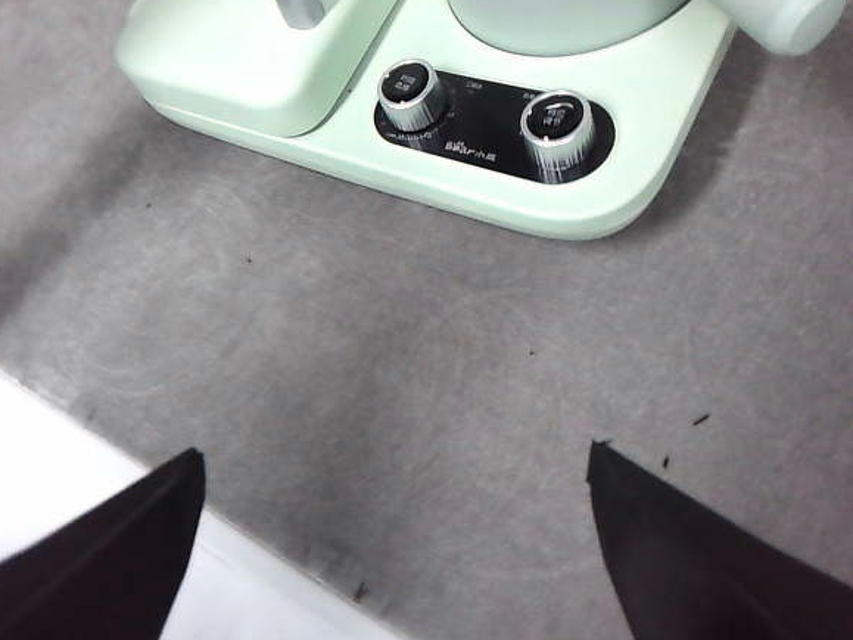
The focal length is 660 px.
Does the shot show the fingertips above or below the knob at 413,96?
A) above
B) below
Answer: B)
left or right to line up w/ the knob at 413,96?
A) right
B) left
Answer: A)
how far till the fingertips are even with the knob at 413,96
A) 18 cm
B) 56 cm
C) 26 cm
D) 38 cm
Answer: C)
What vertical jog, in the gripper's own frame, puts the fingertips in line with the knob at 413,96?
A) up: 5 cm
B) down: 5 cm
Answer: A)
